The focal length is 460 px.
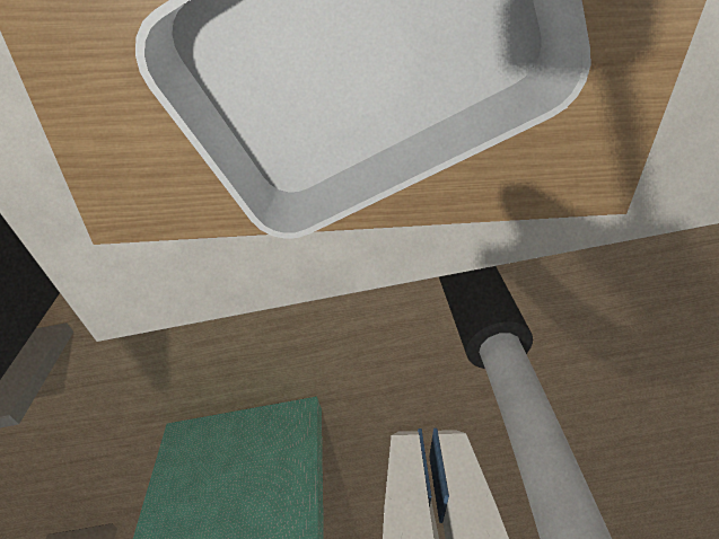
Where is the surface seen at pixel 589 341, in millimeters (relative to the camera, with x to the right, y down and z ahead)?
(889, 277, 1794)

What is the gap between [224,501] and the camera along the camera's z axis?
157.7 cm

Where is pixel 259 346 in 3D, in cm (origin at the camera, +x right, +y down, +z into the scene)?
(-36.2, 27.8, 167.1)

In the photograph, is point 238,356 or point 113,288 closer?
point 113,288

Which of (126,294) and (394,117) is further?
(126,294)

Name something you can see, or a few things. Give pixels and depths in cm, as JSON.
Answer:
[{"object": "bin", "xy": [354, 90], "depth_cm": 42.1}]

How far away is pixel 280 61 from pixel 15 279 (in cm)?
49.8

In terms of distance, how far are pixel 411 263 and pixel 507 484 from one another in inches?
89.78

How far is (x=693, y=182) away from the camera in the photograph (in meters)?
0.512

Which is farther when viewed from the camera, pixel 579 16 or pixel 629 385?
pixel 629 385

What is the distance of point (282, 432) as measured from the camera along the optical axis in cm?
175.2

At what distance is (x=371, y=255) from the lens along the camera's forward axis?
21.12 inches

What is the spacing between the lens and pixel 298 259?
1.745 feet

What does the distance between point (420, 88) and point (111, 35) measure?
265 millimetres

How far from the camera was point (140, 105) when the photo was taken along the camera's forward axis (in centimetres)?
41.7

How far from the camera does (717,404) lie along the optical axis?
212.0 cm

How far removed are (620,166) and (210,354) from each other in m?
1.496

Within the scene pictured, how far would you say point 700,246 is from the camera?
1.555 m
